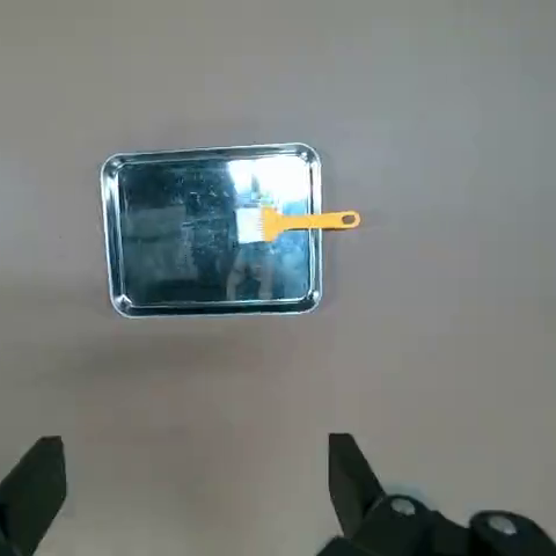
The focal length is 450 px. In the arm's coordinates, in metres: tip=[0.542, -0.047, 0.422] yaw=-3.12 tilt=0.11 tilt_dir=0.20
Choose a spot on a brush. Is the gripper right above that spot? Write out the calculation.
Brush: pixel (261, 222)
Spot straight below the gripper: (254, 278)
Offset right in the picture ≈ 0.009 m
Offset up in the picture ≈ 0.070 m
Picture right, in the arm's axes = (cos(yaw), sin(yaw)) = (cos(-3.12), sin(-3.12)) = (-1.000, -0.022)
Picture up, in the arm's axes = (-sin(yaw), cos(yaw)) = (0.022, -1.000)
Move = offset right × picture right + offset up × picture up = 0.009 × (-1.000, -0.022) + 0.070 × (0.022, -1.000) = (-0.007, -0.070) m
Target = tip + move = (0.542, -0.047) + (-0.007, -0.070) = (0.535, -0.117) m
Distance to move = √((-0.007)² + (-0.070)²) = 0.070 m
Lined up (within 0.02 m)? 0.070 ≥ 0.02, so no
